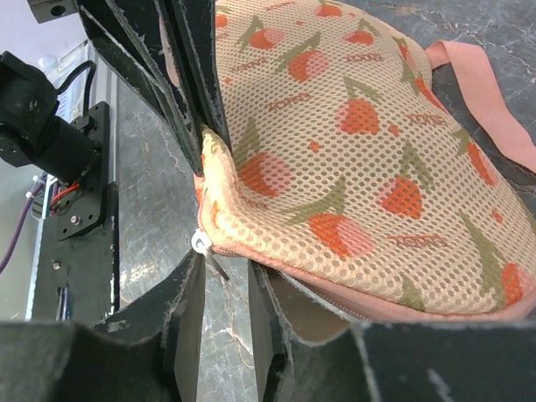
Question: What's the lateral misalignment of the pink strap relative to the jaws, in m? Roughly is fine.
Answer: 0.17 to the right

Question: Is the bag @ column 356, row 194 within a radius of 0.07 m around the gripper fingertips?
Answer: Yes

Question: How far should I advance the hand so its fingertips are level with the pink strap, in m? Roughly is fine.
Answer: 0.17

